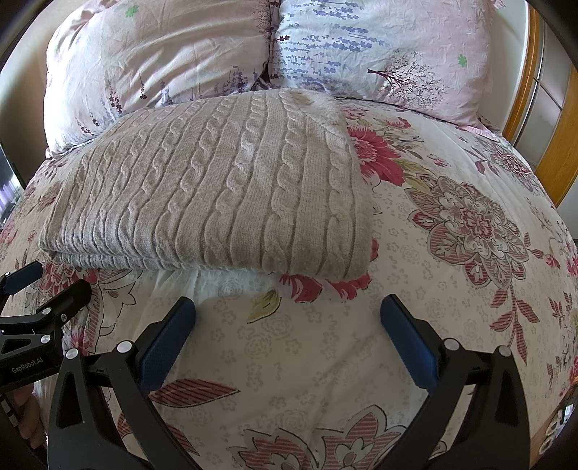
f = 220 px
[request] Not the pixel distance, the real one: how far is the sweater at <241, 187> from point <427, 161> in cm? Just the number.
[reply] 20.8
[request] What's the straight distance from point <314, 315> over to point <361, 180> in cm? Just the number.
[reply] 7.6
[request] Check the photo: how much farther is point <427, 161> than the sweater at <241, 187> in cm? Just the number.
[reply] 9.1
